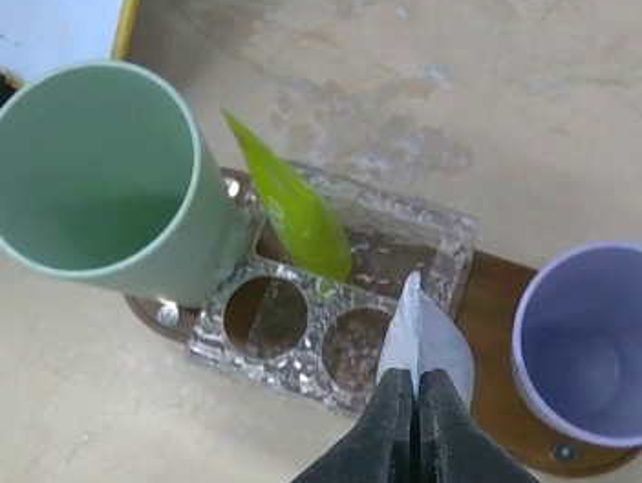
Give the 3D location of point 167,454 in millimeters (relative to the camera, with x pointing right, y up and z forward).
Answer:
(-85, -120, 407)

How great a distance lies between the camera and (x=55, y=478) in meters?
0.414

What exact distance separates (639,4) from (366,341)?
296mm

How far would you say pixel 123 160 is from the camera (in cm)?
35.9

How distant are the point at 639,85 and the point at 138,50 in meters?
0.313

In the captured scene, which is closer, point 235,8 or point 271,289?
point 271,289

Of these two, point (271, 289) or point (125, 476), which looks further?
point (125, 476)

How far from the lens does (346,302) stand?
305mm

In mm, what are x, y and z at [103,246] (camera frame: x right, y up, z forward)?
(-103, -3, 364)

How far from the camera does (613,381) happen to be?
351 mm

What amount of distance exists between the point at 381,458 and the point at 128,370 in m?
0.355

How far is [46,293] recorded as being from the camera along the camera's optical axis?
1.466ft

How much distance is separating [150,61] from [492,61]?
21.4 cm

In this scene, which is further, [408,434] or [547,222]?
[547,222]

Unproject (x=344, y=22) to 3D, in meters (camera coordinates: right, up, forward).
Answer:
(0.016, 0.137, 0.467)

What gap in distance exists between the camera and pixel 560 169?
0.417 m

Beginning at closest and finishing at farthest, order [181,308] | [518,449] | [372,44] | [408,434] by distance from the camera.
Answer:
[408,434] → [518,449] → [181,308] → [372,44]

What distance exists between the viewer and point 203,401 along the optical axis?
1.353 feet

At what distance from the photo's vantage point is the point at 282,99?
0.459 m

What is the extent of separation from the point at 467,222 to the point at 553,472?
0.143 m

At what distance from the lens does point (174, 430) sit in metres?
0.410

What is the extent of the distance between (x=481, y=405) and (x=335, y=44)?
24.2 centimetres

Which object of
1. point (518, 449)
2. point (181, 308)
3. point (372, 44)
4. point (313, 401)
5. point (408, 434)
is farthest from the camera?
point (372, 44)
